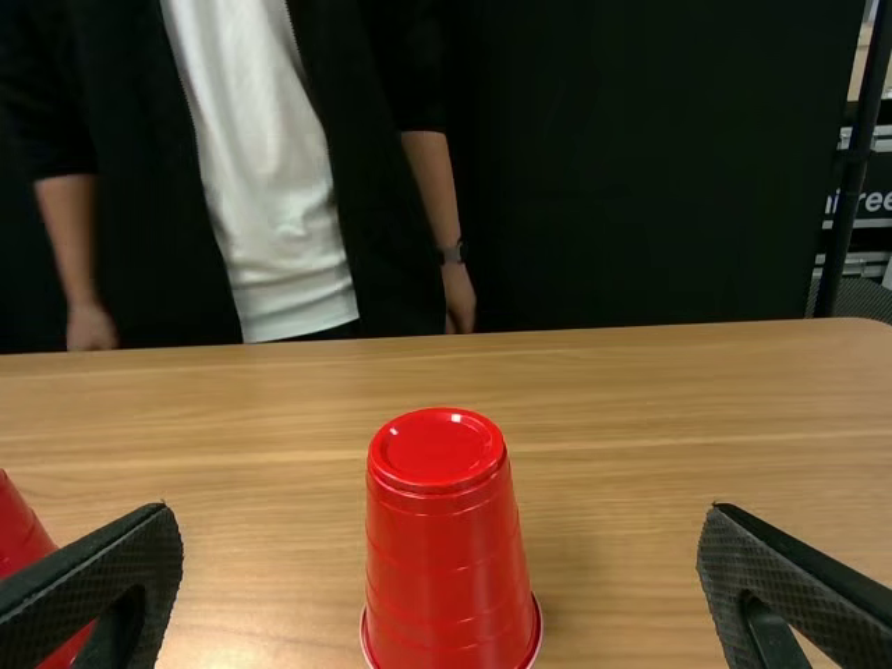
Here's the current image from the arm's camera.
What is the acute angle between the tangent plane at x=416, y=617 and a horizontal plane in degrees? 80°
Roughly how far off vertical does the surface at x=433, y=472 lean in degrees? 89°
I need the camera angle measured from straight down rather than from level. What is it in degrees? 67°
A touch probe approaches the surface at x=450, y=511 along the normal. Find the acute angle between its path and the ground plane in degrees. 12°
